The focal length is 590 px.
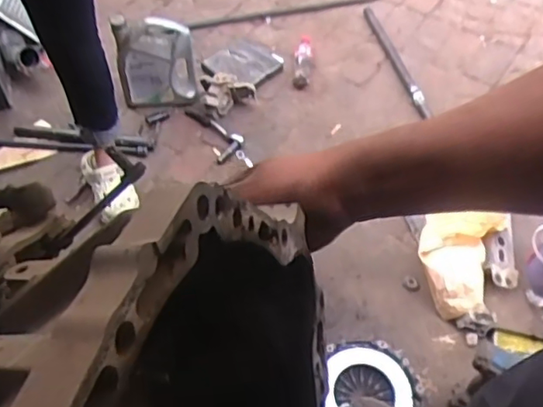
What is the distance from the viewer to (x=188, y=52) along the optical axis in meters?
1.597

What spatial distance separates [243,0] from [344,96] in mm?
480

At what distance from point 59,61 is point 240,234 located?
112.6cm

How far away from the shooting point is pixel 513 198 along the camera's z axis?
403 mm

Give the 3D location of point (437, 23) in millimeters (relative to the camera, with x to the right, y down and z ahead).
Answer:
(584, -634, 2055)

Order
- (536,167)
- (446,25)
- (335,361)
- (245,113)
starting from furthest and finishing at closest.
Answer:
(446,25)
(245,113)
(335,361)
(536,167)

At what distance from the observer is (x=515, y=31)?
6.794 ft

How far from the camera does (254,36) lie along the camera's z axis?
5.928 ft

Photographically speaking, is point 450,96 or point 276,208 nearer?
point 276,208

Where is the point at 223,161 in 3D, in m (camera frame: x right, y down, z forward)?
(-0.130, -0.112, 1.567)

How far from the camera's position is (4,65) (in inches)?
60.23

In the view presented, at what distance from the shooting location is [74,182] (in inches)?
57.45

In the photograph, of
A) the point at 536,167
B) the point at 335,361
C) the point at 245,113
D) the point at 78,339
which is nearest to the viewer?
the point at 78,339

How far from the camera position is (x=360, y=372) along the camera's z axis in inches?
50.36

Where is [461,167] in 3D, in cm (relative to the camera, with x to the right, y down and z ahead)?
(13.1, -2.4, 40.0)

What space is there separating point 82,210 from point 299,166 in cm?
112.8

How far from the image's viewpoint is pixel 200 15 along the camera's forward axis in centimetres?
177.6

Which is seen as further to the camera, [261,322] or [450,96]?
[450,96]

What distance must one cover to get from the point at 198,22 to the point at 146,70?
0.323m

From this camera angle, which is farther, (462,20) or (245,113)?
(462,20)

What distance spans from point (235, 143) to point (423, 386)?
2.534 ft

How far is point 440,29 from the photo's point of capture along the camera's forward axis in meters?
2.032

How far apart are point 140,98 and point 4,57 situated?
357 mm
